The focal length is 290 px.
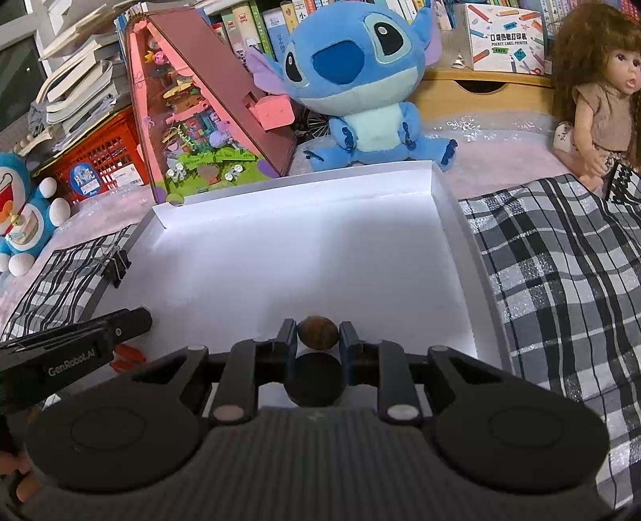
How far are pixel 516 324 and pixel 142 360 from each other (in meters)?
0.252

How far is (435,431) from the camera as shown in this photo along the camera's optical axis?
48 mm

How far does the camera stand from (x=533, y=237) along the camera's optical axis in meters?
0.177

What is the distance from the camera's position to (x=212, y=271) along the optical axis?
24.1 centimetres

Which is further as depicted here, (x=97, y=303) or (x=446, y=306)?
(x=97, y=303)

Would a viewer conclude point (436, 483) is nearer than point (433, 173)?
Yes

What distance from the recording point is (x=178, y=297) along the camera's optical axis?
0.230 meters

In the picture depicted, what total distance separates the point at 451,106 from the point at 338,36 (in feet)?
0.633

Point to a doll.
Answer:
(601, 100)

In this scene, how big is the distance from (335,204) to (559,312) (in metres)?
0.201

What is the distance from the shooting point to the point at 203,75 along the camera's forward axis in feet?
0.800

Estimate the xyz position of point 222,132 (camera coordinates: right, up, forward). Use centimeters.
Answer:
(-10.3, 13.4, 29.6)

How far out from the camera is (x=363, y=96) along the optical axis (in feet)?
0.804

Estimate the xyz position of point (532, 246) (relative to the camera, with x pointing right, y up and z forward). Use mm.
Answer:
(154, 6, 173)

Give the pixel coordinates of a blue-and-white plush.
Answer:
(24,209)

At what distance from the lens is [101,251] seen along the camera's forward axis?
0.320 m

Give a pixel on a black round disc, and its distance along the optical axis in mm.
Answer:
(315, 379), 151 mm

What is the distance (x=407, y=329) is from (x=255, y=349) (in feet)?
0.357

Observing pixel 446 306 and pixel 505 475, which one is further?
pixel 446 306

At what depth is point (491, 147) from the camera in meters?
0.292
